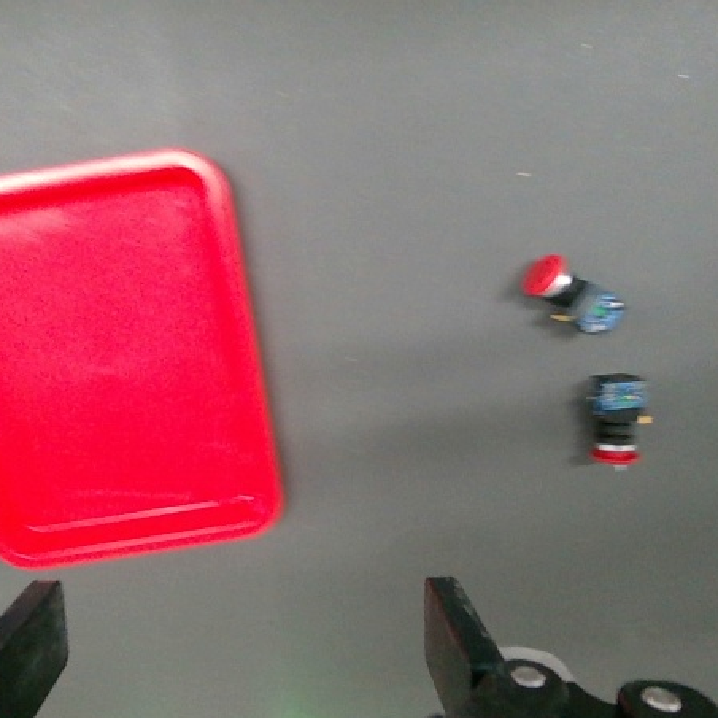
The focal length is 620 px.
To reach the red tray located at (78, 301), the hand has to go left.
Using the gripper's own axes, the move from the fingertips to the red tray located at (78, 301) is 0.165 m to the left, 0.103 m up and 0.362 m forward.
